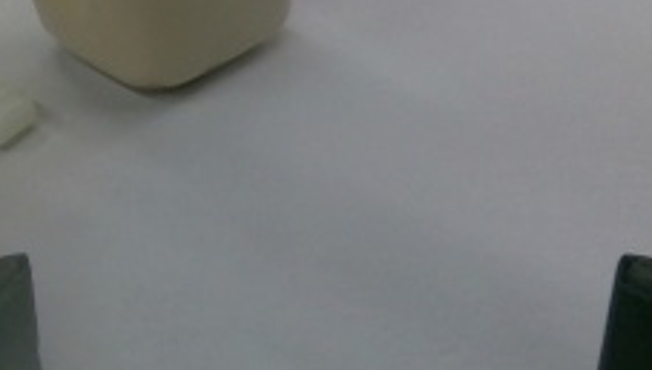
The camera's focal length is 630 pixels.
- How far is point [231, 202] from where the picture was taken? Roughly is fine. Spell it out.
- one hundred eighty-four millimetres
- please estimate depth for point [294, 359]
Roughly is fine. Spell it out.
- one hundred forty-five millimetres
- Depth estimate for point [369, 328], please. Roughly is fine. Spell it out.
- one hundred fifty-three millimetres
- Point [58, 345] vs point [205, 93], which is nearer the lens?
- point [58, 345]
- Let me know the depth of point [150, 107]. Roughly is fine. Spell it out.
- two hundred nineteen millimetres
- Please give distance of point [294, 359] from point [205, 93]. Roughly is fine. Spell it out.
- one hundred sixteen millimetres
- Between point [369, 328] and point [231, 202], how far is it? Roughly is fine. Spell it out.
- fifty-eight millimetres
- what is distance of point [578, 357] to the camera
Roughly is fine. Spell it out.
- one hundred forty-nine millimetres
